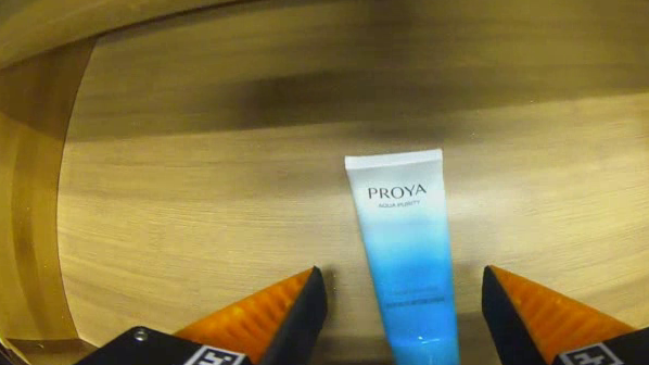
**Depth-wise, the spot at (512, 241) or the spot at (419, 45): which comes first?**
The spot at (512, 241).

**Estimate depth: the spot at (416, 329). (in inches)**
5.6 in.

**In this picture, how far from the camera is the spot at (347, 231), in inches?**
6.9 in.

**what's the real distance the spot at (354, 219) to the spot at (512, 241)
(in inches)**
3.2 in.

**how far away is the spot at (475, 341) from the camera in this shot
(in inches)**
6.2 in.

